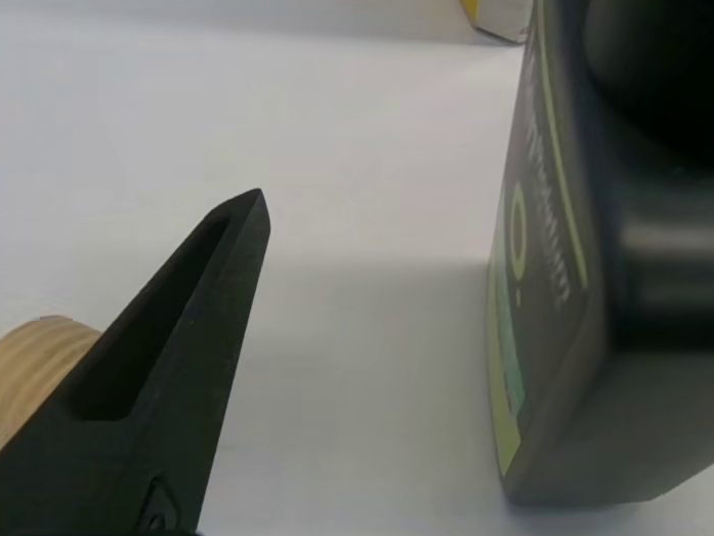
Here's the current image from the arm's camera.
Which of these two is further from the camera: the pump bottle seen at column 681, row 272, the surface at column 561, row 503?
the surface at column 561, row 503

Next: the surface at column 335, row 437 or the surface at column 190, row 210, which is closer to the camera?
the surface at column 335, row 437

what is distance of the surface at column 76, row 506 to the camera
~70mm

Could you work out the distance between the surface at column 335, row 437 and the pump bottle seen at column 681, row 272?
~117mm

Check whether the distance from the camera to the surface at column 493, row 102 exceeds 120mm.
yes

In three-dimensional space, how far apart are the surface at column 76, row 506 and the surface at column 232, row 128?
~161mm

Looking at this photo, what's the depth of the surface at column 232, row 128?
~216mm

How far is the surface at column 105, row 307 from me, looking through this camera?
~188mm

